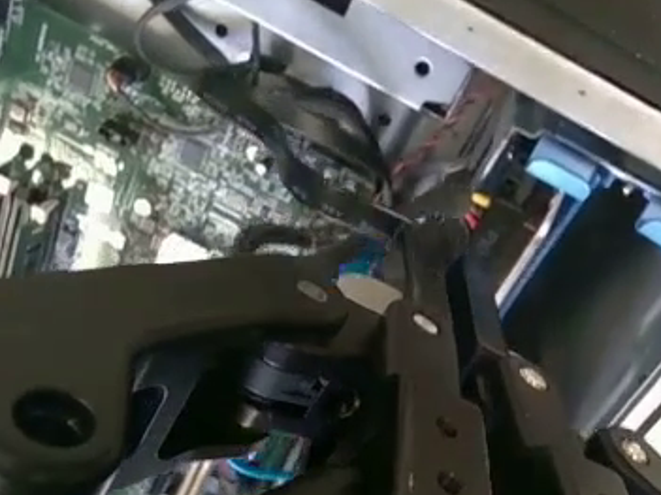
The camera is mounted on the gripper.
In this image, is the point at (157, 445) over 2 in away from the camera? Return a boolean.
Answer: True
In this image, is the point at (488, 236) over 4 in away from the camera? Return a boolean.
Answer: True
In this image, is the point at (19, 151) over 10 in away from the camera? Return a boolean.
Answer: True
